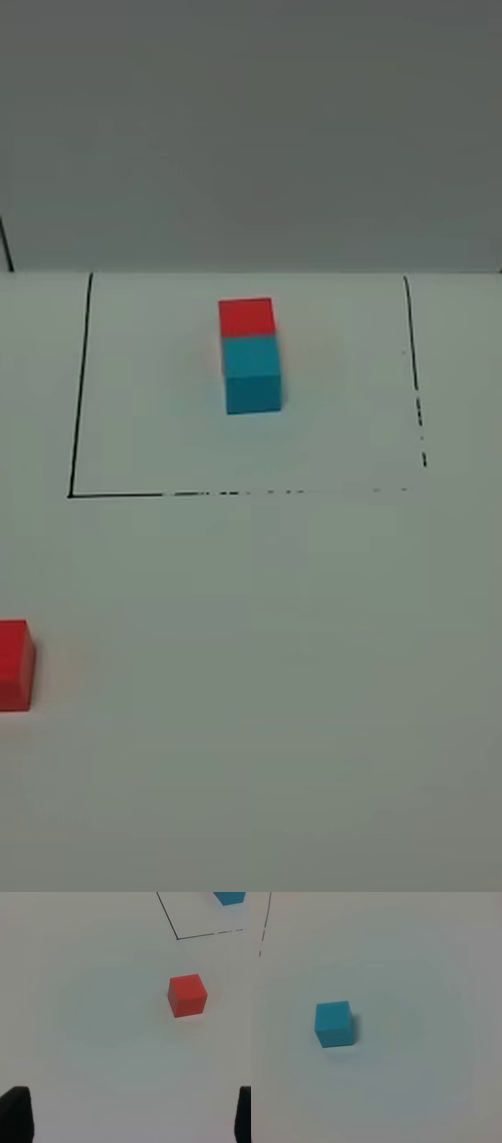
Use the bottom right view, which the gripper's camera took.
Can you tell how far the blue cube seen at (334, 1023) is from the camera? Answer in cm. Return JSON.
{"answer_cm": 40.3}
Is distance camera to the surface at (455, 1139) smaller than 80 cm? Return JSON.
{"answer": true}
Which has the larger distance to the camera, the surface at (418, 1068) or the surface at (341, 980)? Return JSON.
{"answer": "surface at (341, 980)"}
